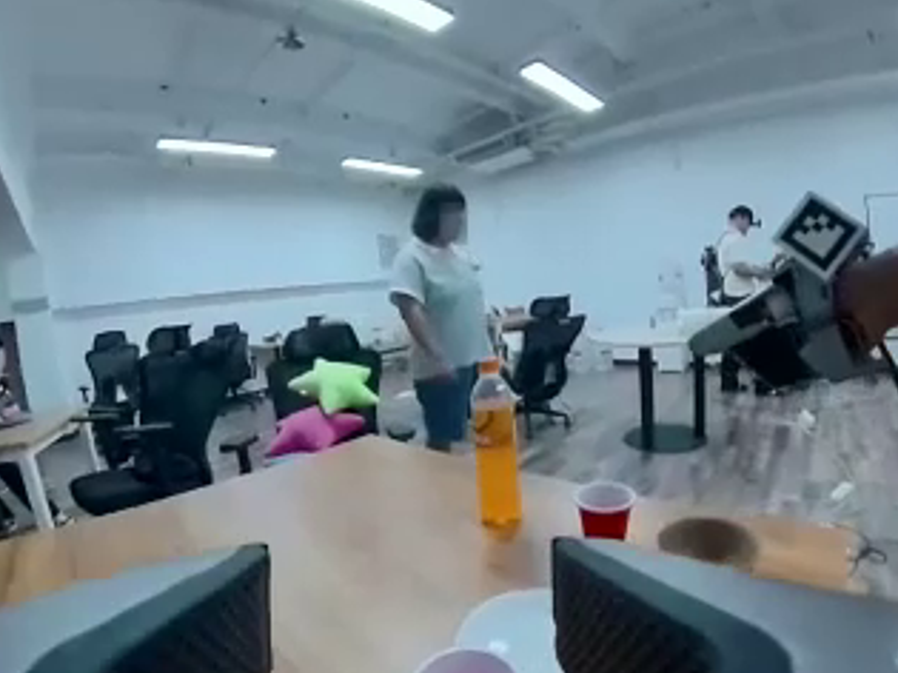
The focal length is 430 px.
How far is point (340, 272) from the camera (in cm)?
669.8
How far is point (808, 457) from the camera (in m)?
2.02
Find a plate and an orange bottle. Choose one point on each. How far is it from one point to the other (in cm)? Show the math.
Plate: pixel (517, 625), depth ≈ 38.9 cm
Orange bottle: pixel (491, 403), depth ≈ 59.2 cm
Difference in the image plane ≈ 20.7 cm
Depth difference = 59.2 - 38.9 = 20.3 cm
Distance = √(difference in the image plane² + depth difference²) = √(20.7² + 20.3²) = 29.0 cm
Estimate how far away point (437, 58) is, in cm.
381.3
